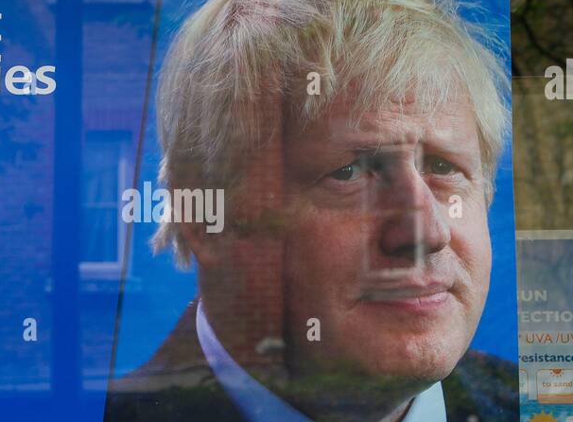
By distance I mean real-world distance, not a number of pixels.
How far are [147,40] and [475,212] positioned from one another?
4.24ft

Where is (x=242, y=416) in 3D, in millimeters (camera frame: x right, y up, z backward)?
(-150, -706, -4194)

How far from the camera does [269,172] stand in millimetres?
4297

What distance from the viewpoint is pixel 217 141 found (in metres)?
4.32

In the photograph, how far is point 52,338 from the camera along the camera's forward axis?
4.17 m

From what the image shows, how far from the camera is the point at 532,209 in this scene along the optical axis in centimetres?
436

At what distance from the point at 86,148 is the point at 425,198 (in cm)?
119

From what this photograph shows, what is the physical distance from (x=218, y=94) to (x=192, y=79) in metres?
0.11

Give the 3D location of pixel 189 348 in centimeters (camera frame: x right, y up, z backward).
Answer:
(-33, -47, -419)

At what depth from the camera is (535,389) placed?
4274mm

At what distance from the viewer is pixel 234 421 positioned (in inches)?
165

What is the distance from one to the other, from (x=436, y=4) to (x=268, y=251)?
1.07m

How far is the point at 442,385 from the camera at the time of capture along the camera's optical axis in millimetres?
4268

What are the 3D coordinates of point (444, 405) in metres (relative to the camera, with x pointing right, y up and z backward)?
(0.54, -0.67, -4.26)

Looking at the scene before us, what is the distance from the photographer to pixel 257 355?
4.22 metres

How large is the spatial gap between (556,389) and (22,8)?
2.29 meters

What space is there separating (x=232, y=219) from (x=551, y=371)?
1214mm

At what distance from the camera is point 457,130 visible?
437cm
